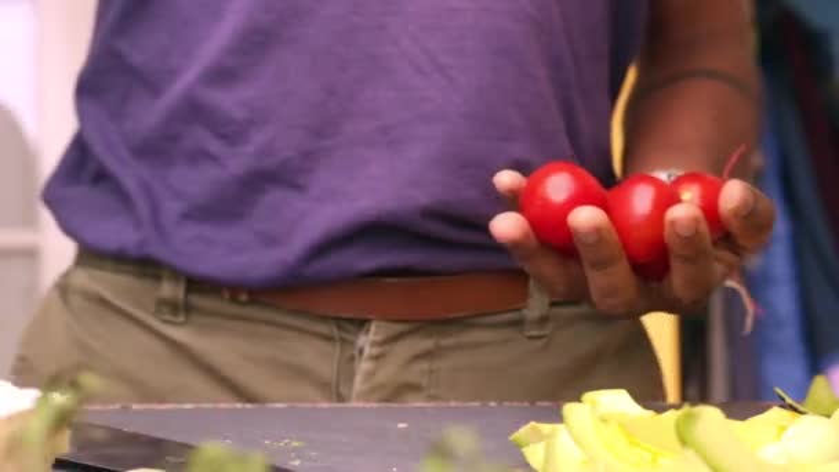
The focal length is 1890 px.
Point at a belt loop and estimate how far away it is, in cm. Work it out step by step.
Pixel: (537, 311)
Edges: (531, 278), (538, 337)
Apparent size = sqrt((538 - 531)**2 + (337 - 278)**2) = 59 px
Actual size ~ 3.8 cm
Distance from the camera = focal length * actual size / apparent size = 1890 * 3.8 / 59 = 121.7 cm
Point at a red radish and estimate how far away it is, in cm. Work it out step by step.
Pixel: (642, 222)
Edges: (636, 174), (650, 278)
Apparent size = sqrt((650 - 636)**2 + (278 - 174)**2) = 105 px
Actual size ~ 6.6 cm
Distance from the camera = focal length * actual size / apparent size = 1890 * 6.6 / 105 = 118.8 cm
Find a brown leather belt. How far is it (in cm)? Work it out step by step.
Pixel: (366, 294)
Edges: (76, 261), (523, 302)
Apparent size = sqrt((523 - 76)**2 + (302 - 261)**2) = 449 px
Actual size ~ 28.1 cm
Distance from the camera = focal length * actual size / apparent size = 1890 * 28.1 / 449 = 118.3 cm
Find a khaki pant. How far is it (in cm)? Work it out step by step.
Pixel: (316, 348)
Edges: (29, 331), (658, 370)
Apparent size = sqrt((658 - 29)**2 + (370 - 331)**2) = 630 px
Actual size ~ 40.6 cm
Distance from the camera = focal length * actual size / apparent size = 1890 * 40.6 / 630 = 121.8 cm
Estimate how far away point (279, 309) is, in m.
1.198
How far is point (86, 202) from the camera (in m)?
1.235
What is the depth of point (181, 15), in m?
1.222
